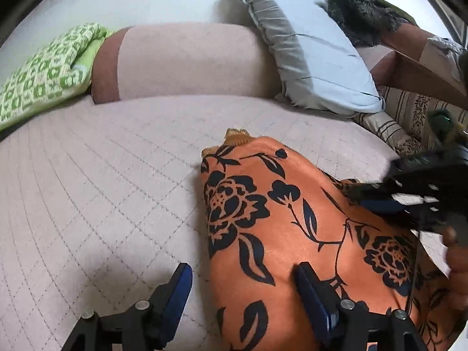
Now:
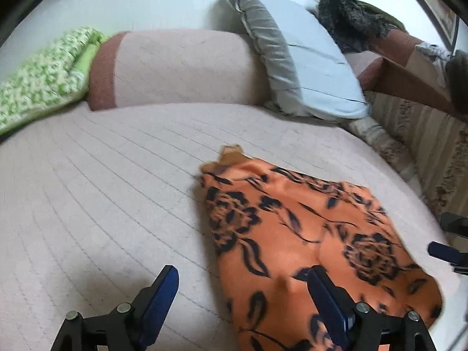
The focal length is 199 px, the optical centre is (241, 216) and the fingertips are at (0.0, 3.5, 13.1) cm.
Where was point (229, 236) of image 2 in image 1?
[227, 229]
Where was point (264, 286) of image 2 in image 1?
[265, 295]
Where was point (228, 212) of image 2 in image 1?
[229, 199]
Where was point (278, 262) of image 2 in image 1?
[285, 266]
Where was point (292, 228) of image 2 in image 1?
[306, 225]
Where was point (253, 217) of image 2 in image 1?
[259, 208]
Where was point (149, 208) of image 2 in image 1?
[138, 200]
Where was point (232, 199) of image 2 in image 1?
[237, 184]
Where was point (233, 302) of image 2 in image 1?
[224, 311]
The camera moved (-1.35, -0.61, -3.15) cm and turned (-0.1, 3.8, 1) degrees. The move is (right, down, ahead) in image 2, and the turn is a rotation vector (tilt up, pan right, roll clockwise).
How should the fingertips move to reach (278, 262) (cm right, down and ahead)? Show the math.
Same point in image 1: (285, 266)
Lens distortion: small
Without the rotation = (285, 266) rotated by (0.1, -3.8, -1) degrees = (272, 264)
Shift in x = 272 - 278 = -6 px, too small to triangulate
Estimated depth ≈ 15.4 cm
Right of the camera ≈ 3.0 cm
Down from the camera ≈ 3.7 cm
From the fingertips = (right, down, depth) - fingertips = (3.0, 3.7, 15.4) - (0.0, 3.5, 13.1) = (3.0, 0.2, 2.3) cm
Would closing now pinch that exact spot? no
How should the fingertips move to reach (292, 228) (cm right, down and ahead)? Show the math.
Same point in image 1: (306, 225)
Lens distortion: small
Without the rotation = (306, 225) rotated by (0.1, -3.8, -1) degrees = (292, 223)
Shift in y = 223 - 228 = -5 px, too small to triangulate
Estimated depth ≈ 18.5 cm
Right of the camera ≈ 4.9 cm
Down from the camera ≈ 1.1 cm
From the fingertips = (right, down, depth) - fingertips = (4.9, 1.1, 18.5) - (0.0, 3.5, 13.1) = (4.9, -2.4, 5.4) cm
Would closing now pinch that exact spot? no
